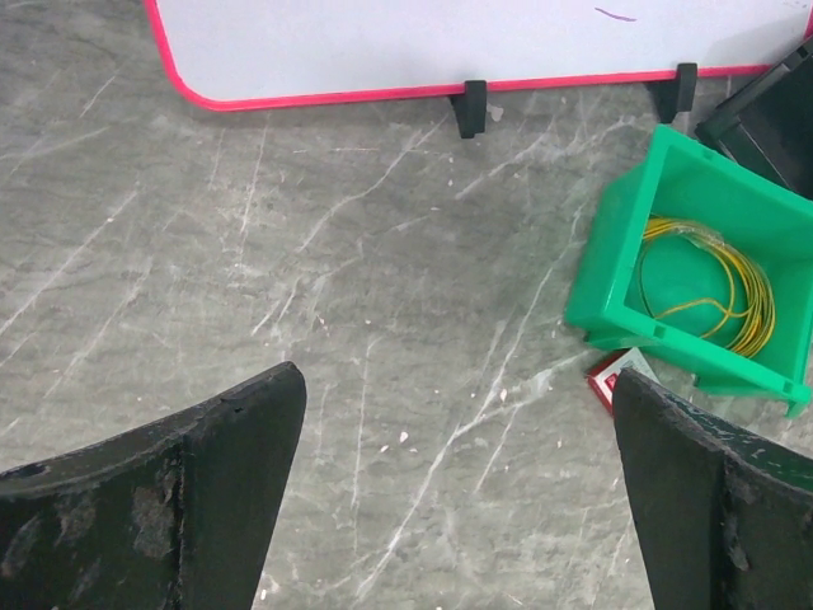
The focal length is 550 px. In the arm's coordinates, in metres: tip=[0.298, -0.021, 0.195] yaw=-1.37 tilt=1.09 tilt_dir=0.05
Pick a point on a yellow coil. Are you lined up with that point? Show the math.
Yellow coil: pixel (759, 317)
Going straight down, the gripper lands at: (379, 391)
Gap right in the image ≈ 0.261 m
Gap up in the image ≈ 0.056 m
Image right, in the arm's axes = (cos(yaw), sin(yaw)) = (cos(-1.37), sin(-1.37)) = (0.199, -0.980)
Image up, in the arm's axes = (-sin(yaw), cos(yaw)) = (0.980, 0.199)
Move = gap right * image right + gap up * image up = 0.261 * (0.199, -0.980) + 0.056 * (0.980, 0.199) = (0.107, -0.245) m
New position = tip + move = (0.298, -0.021) + (0.107, -0.245) = (0.405, -0.266) m
Distance to move = sqrt(0.107^2 + (-0.245)^2) = 0.267 m
Lined up (within 0.02 m)? 0.267 >= 0.02, so no
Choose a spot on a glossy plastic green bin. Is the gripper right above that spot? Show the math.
Glossy plastic green bin: pixel (687, 184)
Going straight down, the gripper lands at: (379, 391)
Gap right in the image ≈ 0.180 m
Gap up in the image ≈ 0.130 m
Image right, in the arm's axes = (cos(yaw), sin(yaw)) = (cos(-1.37), sin(-1.37)) = (0.199, -0.980)
Image up, in the arm's axes = (-sin(yaw), cos(yaw)) = (0.980, 0.199)
Move = gap right * image right + gap up * image up = 0.180 * (0.199, -0.980) + 0.130 * (0.980, 0.199) = (0.163, -0.151) m
New position = tip + move = (0.298, -0.021) + (0.163, -0.151) = (0.461, -0.172) m
Distance to move = sqrt(0.163^2 + (-0.151)^2) = 0.222 m
Lined up (within 0.02 m)? 0.222 >= 0.02, so no
